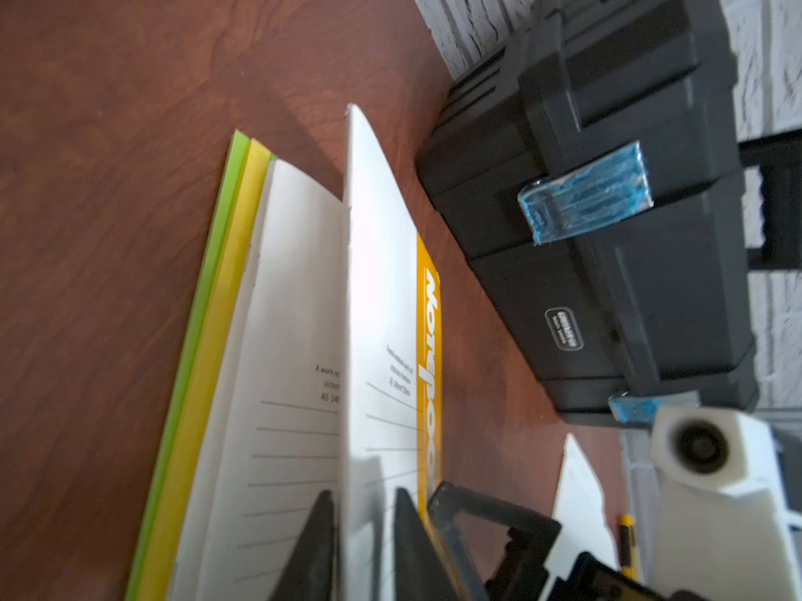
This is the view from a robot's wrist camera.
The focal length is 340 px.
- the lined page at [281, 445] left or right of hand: Left
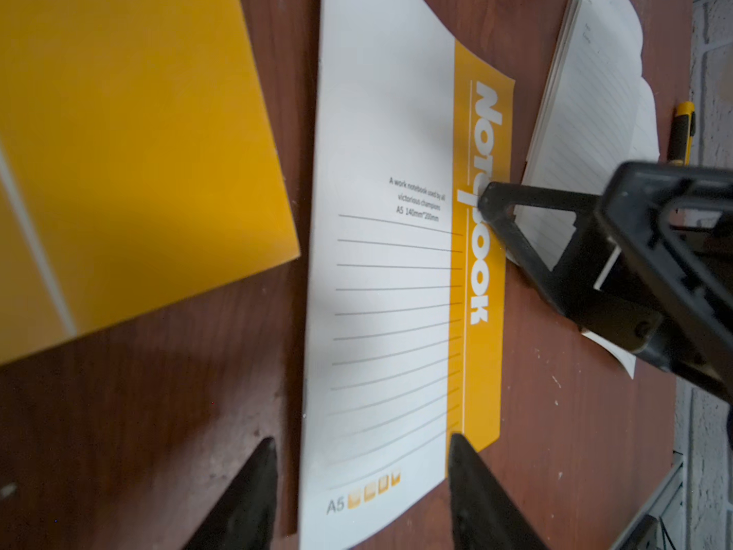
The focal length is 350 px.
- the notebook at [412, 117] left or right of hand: Right
